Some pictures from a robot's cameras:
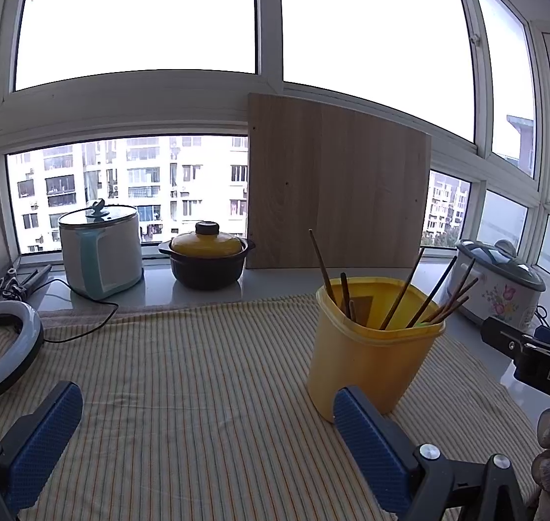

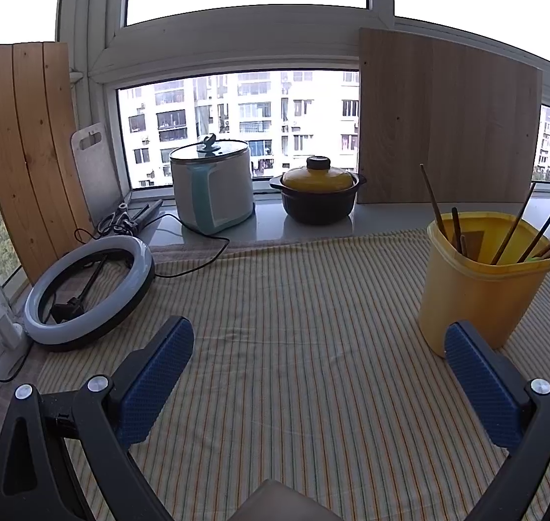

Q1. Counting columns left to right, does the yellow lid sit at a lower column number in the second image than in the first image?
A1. no

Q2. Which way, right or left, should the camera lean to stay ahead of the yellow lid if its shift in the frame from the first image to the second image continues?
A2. right

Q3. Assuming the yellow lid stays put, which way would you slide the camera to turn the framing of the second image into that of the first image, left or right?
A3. right

